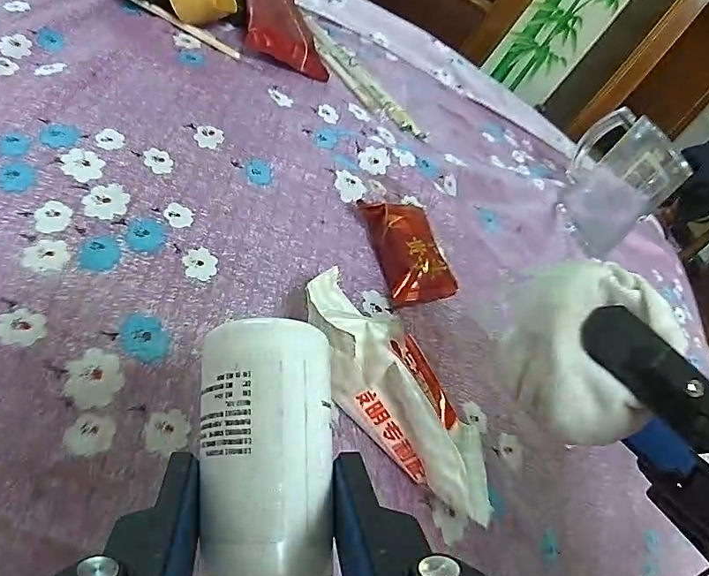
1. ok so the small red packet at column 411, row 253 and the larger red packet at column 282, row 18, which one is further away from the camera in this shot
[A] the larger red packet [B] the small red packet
A
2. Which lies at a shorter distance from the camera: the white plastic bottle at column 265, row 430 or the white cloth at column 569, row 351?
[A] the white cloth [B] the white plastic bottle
B
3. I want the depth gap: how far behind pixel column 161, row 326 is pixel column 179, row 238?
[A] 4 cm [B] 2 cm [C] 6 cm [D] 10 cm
A
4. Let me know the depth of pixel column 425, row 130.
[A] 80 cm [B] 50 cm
B
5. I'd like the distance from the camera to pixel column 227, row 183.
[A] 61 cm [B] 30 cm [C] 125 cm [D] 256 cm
B
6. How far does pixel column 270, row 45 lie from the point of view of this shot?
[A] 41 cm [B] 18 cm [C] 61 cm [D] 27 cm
A
